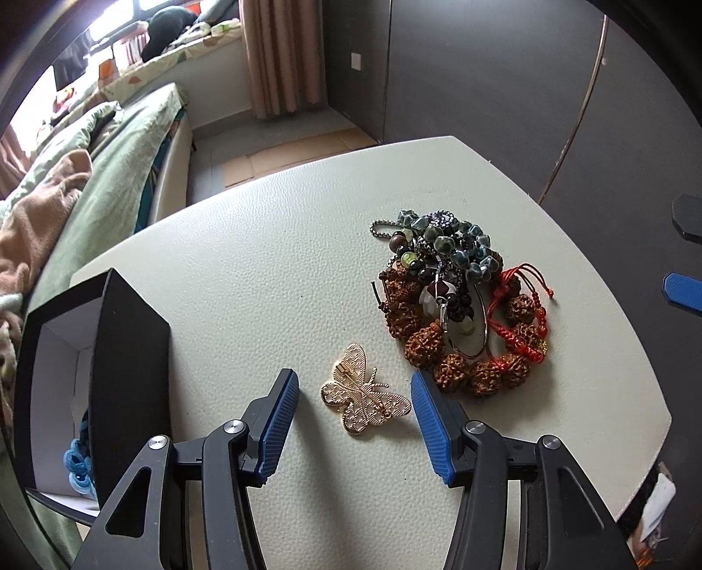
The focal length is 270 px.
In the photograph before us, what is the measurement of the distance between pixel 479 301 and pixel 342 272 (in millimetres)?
79

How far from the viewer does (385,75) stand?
74.0 centimetres

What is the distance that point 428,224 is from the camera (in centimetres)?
13.1

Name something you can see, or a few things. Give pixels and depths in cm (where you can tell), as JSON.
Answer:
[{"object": "open black box", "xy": [127, 351], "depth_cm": 9.0}, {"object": "gold butterfly brooch", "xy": [364, 395], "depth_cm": 11.5}, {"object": "bed", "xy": [110, 184]}, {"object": "white table", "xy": [285, 263], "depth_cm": 15.8}]

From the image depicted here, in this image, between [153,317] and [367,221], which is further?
[367,221]

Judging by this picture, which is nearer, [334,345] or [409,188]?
[334,345]

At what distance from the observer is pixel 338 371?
120mm

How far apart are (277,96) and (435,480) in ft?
5.277

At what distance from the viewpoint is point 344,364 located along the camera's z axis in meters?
0.122

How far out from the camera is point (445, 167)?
20.7 cm

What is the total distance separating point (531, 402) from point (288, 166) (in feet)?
3.603

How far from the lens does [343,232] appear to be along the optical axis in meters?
0.169

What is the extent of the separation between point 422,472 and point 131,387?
0.136 metres

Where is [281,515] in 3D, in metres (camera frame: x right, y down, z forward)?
(-0.032, 0.094, 0.090)

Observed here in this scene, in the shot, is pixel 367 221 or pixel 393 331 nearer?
pixel 393 331

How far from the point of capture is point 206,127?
3.756 ft

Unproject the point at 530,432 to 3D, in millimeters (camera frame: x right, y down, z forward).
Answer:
(90, 65, 104)

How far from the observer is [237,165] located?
0.997m
